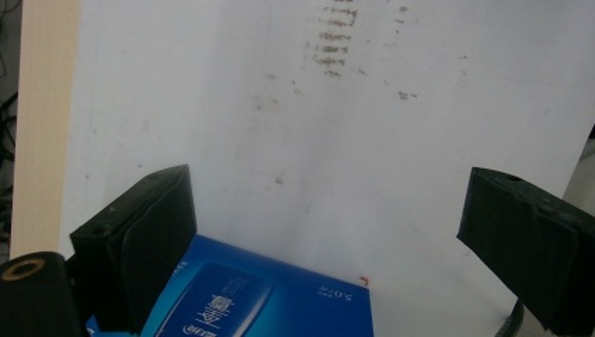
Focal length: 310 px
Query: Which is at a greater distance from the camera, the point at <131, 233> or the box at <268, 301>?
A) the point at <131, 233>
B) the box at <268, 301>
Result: B) the box at <268, 301>
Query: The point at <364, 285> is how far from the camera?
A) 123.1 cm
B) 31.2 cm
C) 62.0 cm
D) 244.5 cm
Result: B) 31.2 cm
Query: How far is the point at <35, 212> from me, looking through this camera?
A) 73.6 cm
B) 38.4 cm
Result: B) 38.4 cm
